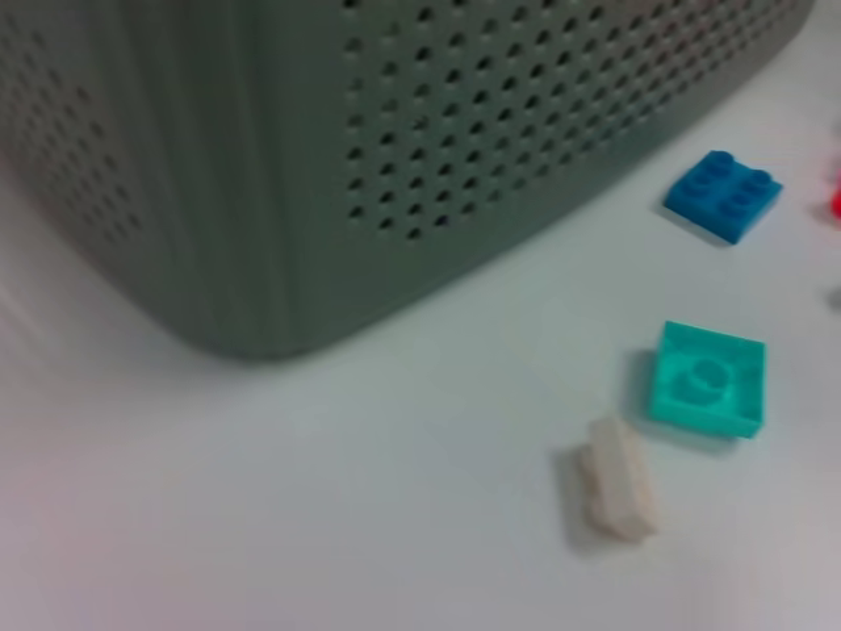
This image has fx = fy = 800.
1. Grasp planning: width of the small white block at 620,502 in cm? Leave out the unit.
1.7
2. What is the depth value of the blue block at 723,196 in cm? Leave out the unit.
30.4
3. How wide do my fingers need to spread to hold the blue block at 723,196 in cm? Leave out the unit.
3.1
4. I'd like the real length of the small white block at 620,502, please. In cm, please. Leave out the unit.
3.4
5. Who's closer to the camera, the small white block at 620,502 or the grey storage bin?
grey storage bin
